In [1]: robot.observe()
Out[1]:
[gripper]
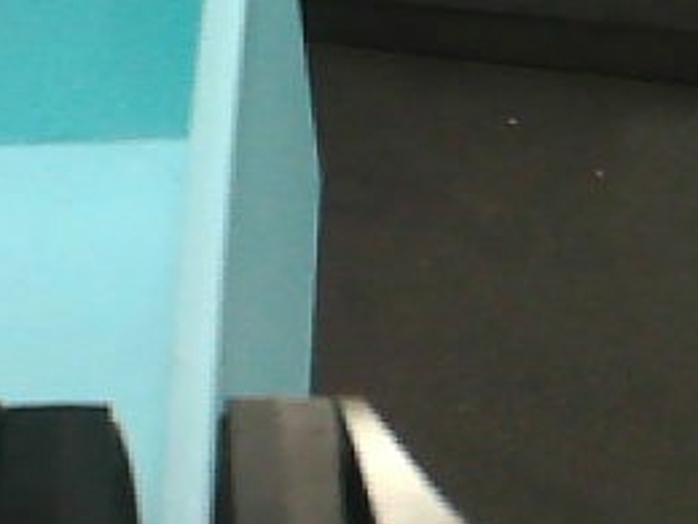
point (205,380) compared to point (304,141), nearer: point (205,380)
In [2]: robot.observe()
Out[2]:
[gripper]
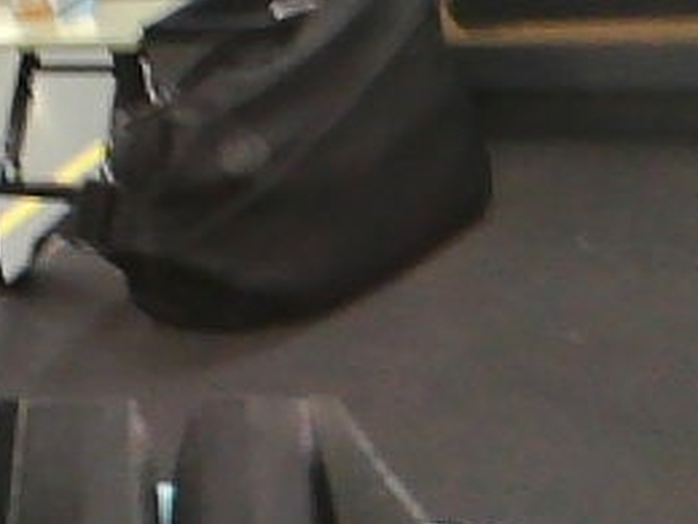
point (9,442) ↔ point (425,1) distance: 0.859 m
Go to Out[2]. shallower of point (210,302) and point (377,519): point (377,519)
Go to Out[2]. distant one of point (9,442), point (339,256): point (339,256)
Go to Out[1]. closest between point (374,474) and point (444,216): point (374,474)
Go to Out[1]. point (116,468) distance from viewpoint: 0.102 m
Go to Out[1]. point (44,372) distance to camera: 0.242 m
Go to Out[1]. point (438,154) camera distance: 0.847 m
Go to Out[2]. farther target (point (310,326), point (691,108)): point (691,108)
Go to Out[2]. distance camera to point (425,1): 0.935 m
